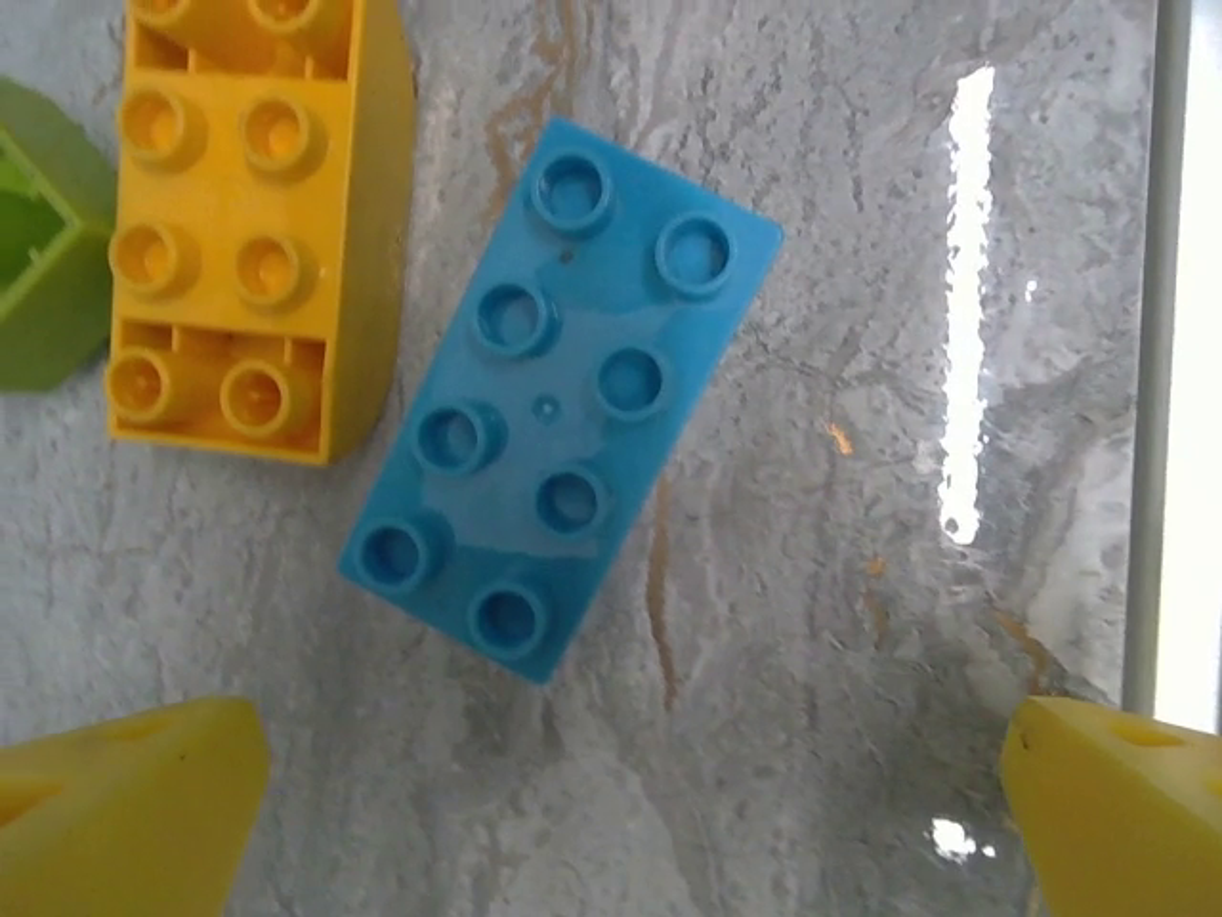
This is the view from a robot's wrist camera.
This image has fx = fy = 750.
If the image's left-right axis were kept as is, which side of the orange lego located at (258,220) would the blue lego located at (560,396) be on: left or right? -> right
To list the blue lego located at (560,396) ahead of the orange lego located at (258,220) when naming things across the image from one edge to the other, which edge, right or left, do you begin at? -> right
